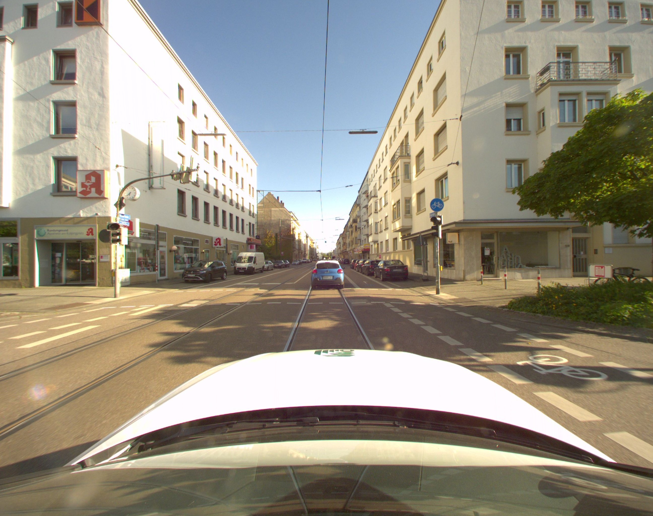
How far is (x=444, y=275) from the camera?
53.5 feet

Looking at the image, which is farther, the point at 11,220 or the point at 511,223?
the point at 11,220

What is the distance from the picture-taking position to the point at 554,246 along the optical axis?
1427 centimetres

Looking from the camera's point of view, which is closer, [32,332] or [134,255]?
[32,332]

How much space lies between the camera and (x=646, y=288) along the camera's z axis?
5.89m

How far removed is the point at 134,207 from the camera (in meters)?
15.5

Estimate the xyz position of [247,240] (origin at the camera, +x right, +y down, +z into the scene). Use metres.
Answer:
(-12.55, -2.40, 36.71)

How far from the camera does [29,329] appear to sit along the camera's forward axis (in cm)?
588

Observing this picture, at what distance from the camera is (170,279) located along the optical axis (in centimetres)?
1868

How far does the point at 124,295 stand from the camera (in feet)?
37.4

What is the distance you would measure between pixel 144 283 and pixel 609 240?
2828 cm

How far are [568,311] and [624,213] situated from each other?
2.81m

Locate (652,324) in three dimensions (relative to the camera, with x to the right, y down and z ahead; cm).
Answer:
(658, 137, 501)

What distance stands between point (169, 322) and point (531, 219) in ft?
58.2

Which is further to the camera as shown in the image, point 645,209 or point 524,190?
point 524,190

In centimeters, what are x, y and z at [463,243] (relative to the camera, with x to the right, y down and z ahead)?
(753, -75, 1390)

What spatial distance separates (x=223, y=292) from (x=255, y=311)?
17.0 ft

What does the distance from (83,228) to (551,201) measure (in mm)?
21715

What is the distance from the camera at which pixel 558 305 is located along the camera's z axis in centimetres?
635

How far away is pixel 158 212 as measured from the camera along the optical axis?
17.7 meters

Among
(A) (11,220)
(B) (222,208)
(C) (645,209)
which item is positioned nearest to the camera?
(C) (645,209)

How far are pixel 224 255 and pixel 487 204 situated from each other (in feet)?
87.1

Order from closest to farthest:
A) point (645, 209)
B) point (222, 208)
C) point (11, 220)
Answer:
1. point (645, 209)
2. point (11, 220)
3. point (222, 208)
